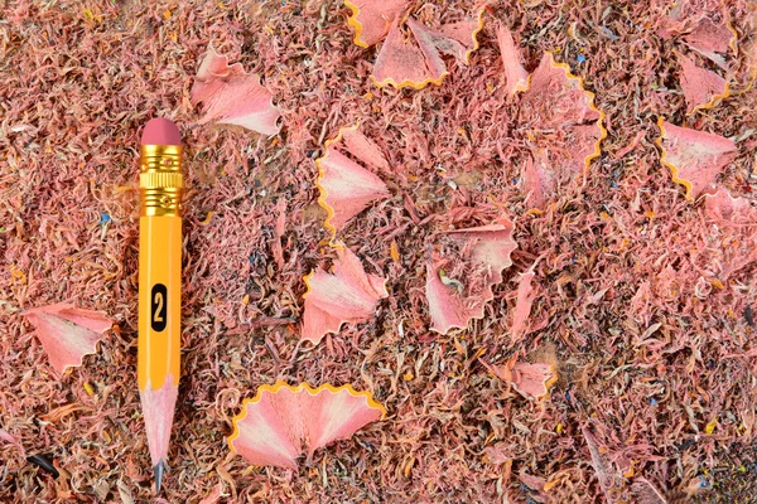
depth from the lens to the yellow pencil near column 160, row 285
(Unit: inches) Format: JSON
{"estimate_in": 7.5}

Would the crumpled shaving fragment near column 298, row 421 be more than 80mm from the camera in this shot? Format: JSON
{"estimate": true}

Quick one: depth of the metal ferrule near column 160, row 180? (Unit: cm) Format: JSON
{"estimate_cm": 19.0}

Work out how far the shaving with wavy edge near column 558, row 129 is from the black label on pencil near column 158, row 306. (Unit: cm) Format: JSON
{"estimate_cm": 8.0}

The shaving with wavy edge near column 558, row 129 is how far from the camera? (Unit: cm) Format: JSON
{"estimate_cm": 19.8}

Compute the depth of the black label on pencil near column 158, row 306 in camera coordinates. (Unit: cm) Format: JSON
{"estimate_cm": 19.1}

